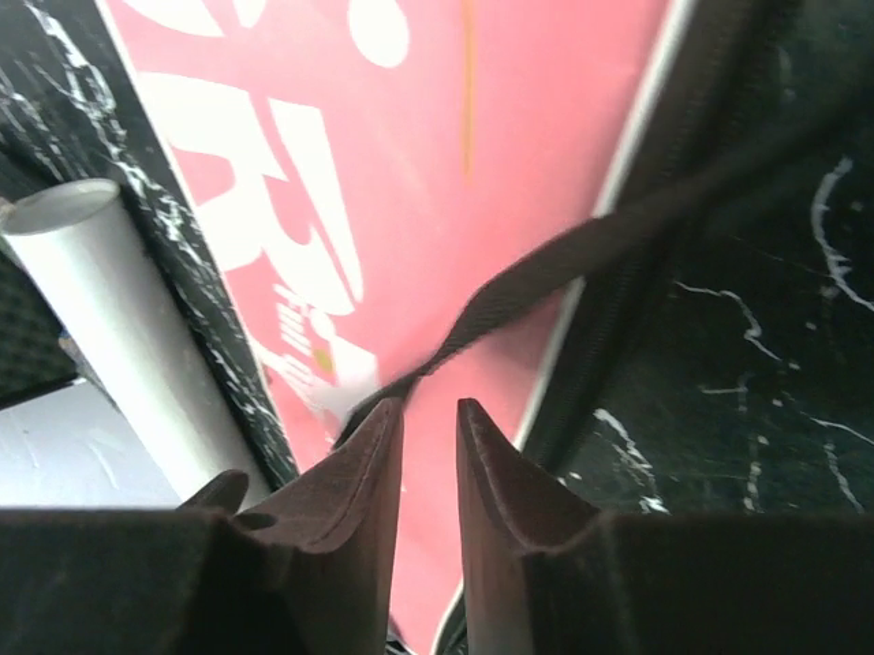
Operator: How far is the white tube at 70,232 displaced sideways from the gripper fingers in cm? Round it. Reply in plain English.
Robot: The side offset from the fingertips to the white tube at 70,232 works out to 20 centimetres left.
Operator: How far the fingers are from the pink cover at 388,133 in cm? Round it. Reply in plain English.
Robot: The straight-line distance between the gripper tips and the pink cover at 388,133 is 7 centimetres.
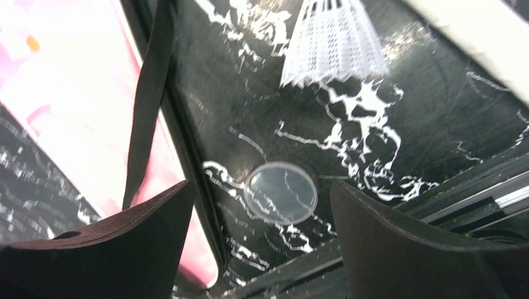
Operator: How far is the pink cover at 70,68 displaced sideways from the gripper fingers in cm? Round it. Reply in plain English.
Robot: The side offset from the fingertips to the pink cover at 70,68 works out to 15 centimetres left.
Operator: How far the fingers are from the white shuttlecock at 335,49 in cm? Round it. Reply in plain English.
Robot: The straight-line distance between the gripper tips and the white shuttlecock at 335,49 is 11 centimetres.
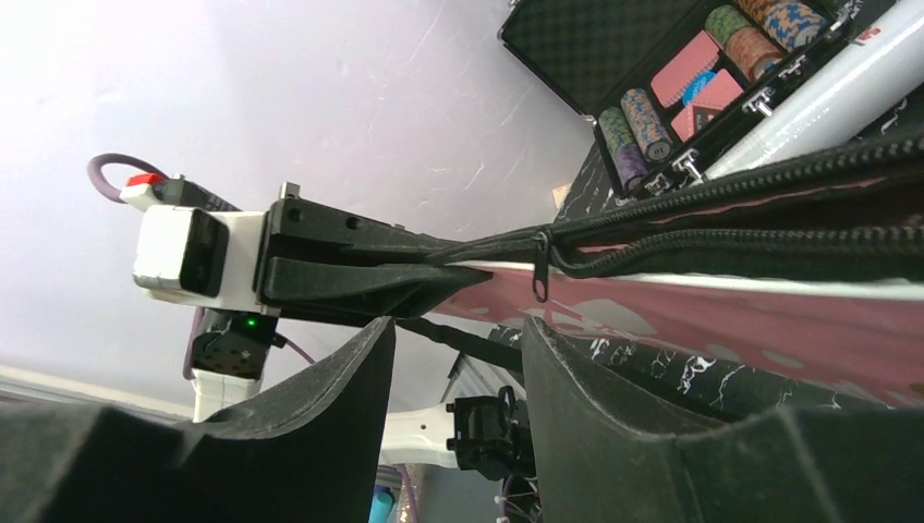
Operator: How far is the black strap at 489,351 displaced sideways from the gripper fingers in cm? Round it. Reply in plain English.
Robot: The side offset from the fingertips to the black strap at 489,351 works out to 2 centimetres right.
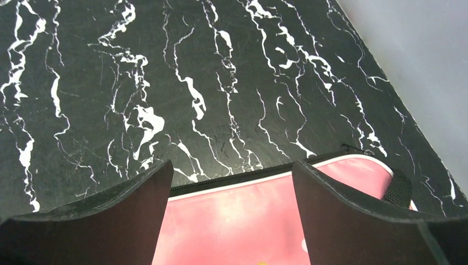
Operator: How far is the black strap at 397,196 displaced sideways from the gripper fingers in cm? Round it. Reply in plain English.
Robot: The side offset from the fingertips to the black strap at 397,196 works out to 13 centimetres right.
